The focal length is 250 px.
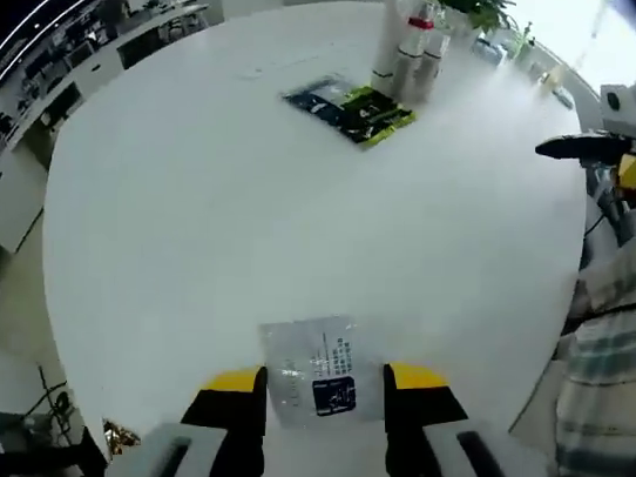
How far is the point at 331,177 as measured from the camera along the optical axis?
243mm

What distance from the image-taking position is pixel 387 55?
0.256 metres

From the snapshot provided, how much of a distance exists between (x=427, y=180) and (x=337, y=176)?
0.099 m

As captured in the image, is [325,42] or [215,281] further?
[325,42]

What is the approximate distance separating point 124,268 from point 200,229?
9.8cm

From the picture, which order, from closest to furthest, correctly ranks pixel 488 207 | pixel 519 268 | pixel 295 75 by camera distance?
pixel 519 268
pixel 488 207
pixel 295 75

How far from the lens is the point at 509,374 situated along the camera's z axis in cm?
15.4

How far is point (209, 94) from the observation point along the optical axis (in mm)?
325

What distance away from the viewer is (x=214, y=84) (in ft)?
1.119

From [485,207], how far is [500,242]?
0.044 metres

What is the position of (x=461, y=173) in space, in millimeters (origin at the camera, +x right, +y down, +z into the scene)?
(170, -80, 254)

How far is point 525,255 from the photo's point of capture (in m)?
0.208

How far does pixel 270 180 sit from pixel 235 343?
0.156m

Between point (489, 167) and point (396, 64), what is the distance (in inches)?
7.29

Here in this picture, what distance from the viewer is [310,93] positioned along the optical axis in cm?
30.9

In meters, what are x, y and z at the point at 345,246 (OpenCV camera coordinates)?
(0.023, 0.006, 0.211)

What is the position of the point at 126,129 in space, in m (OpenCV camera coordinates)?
(-0.333, -0.196, 0.305)

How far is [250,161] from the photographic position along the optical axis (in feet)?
0.831

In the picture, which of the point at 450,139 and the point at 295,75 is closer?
the point at 450,139

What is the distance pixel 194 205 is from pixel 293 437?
0.231 metres

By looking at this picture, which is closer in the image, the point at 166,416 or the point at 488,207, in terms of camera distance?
the point at 166,416

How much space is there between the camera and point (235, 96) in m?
0.315

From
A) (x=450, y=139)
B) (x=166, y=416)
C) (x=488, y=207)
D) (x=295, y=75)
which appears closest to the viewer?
(x=166, y=416)
